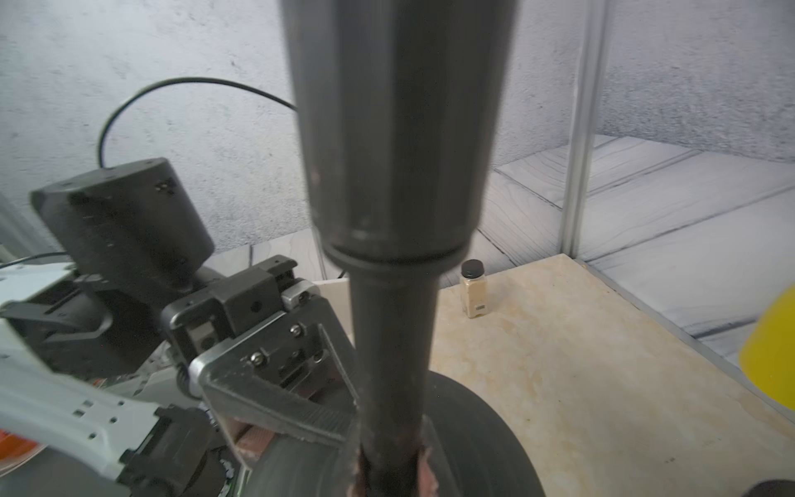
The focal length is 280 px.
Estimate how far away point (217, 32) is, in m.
0.391
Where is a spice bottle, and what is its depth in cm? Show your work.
Pixel: (473, 275)
Edges: (471, 259), (474, 316)
Size in pixels = sqrt((474 - 471)^2 + (316 - 259)^2) = 57 px
Real size: about 11.2 cm
Depth = focal length * real size / size in pixels = 280 * 11.2 / 57 = 55.0 cm
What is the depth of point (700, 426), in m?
0.348
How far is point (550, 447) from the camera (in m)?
0.364
